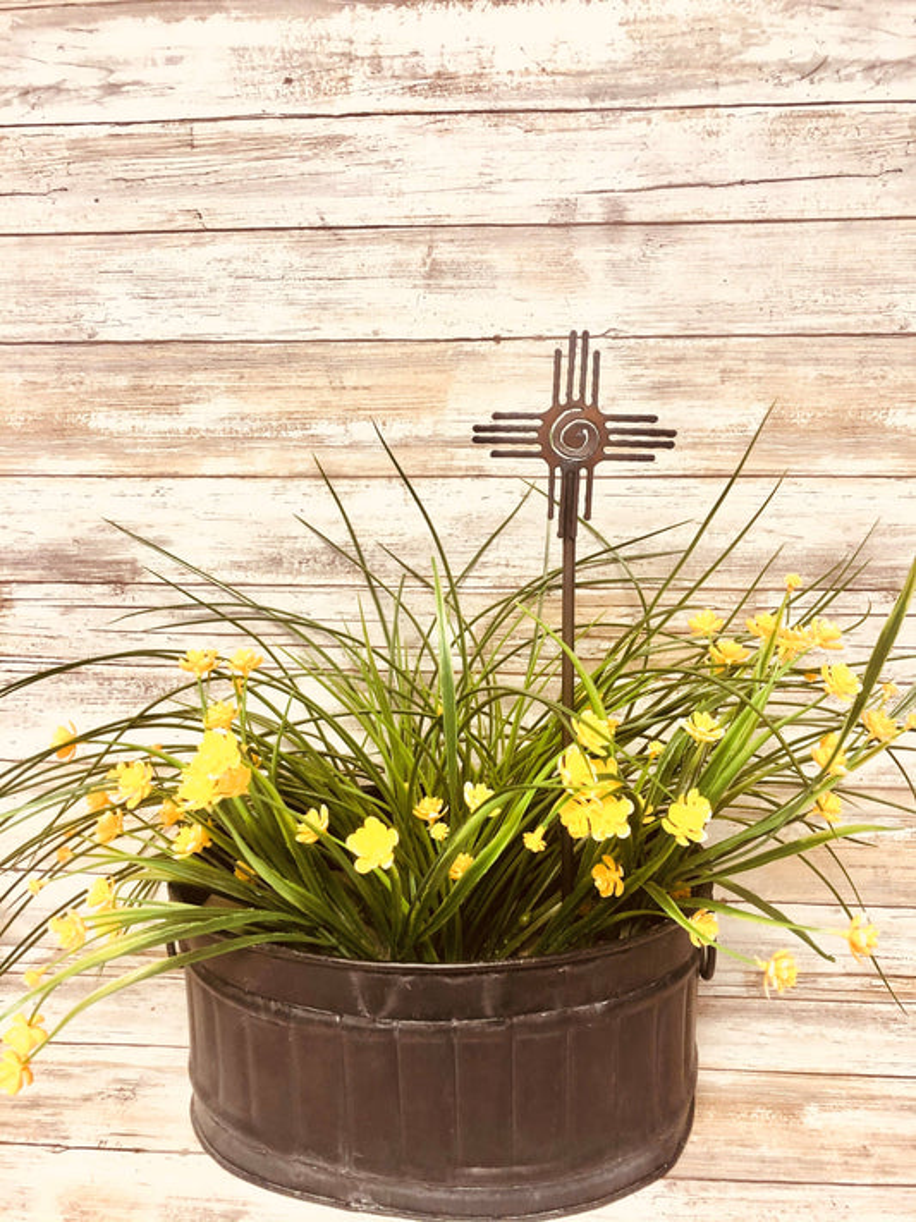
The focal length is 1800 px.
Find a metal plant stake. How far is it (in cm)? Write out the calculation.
Pixel: (571, 461)
Endpoints: (566, 889), (576, 337)
Size in pixels = √((576 − 566)² + (889 − 337)²) = 552 px
True size ≈ 31.0 cm
Distance from the camera = focal length × true size / size in pixels = 1800 × 31.0 / 552 = 101.1 cm
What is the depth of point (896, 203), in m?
1.245
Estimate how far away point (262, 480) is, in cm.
131.0
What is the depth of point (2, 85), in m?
1.280
